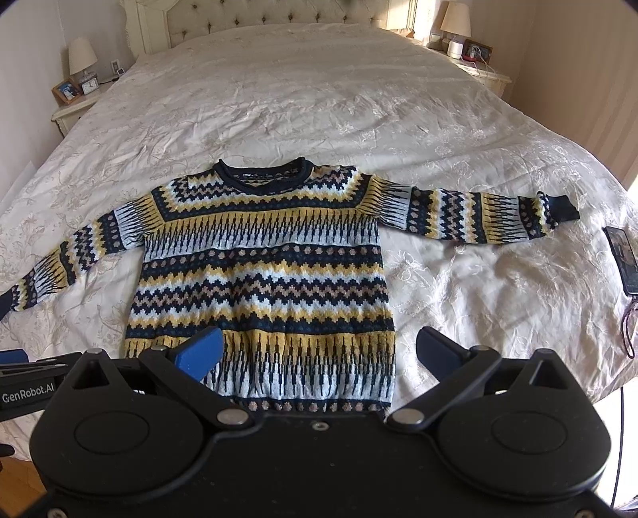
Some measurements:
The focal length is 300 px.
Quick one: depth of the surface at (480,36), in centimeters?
That's 123.7 centimeters.
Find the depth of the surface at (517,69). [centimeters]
Its depth is about 137.8 centimeters.
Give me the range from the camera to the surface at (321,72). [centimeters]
Maybe 90.3 centimeters.
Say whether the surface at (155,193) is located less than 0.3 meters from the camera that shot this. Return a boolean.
false
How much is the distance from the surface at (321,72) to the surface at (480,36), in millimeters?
Somewhere around 1255 millimeters.
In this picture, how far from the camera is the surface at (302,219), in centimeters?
47.5 centimeters or so.
